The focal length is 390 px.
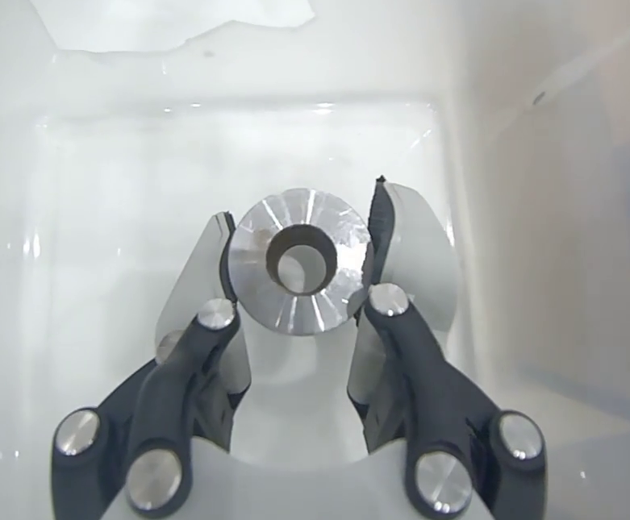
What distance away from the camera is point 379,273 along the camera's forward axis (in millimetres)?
101

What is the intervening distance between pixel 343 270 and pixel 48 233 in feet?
0.399

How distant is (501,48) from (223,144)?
10.8 centimetres

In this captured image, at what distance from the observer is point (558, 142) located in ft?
0.318

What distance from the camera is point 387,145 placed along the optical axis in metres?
0.157

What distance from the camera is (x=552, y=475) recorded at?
0.369 feet

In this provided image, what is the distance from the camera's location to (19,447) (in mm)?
145

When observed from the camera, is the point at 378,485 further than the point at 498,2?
No

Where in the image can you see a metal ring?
(301, 271)

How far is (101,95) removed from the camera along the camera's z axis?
148 millimetres

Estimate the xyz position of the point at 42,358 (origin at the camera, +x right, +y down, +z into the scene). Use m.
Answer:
(-0.103, 0.037, 0.147)

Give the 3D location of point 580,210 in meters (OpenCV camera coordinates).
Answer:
(0.066, -0.012, 0.093)

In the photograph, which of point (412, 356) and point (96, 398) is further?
point (96, 398)

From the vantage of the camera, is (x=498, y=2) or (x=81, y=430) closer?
(x=81, y=430)

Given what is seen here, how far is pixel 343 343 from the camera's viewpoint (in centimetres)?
15.4

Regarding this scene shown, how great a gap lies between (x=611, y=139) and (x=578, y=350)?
5.3 centimetres

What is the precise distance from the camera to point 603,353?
90mm

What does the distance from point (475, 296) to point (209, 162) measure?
0.119 metres
